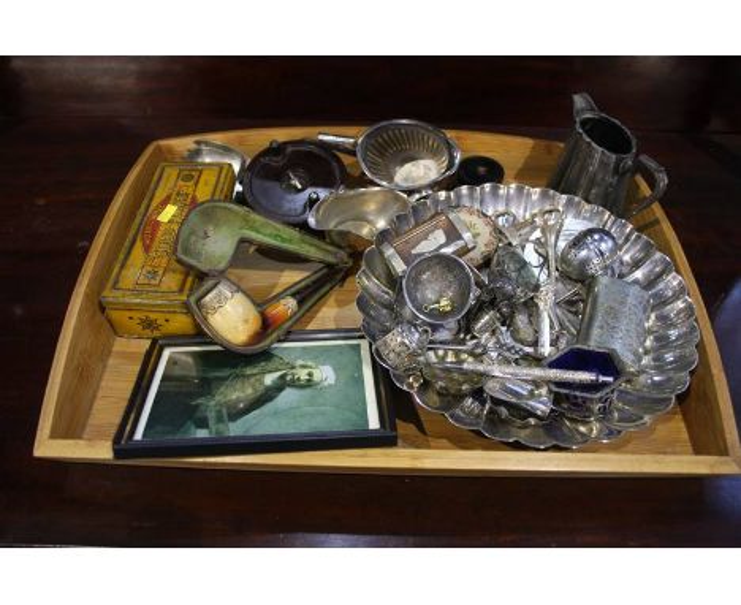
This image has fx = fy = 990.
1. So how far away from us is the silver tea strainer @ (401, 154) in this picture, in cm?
92.1 cm
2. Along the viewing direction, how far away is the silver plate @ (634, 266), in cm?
80.3 cm
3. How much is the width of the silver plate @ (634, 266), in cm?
26.0 cm
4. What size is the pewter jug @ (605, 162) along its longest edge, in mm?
112 mm
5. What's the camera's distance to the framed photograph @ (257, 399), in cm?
75.8 cm
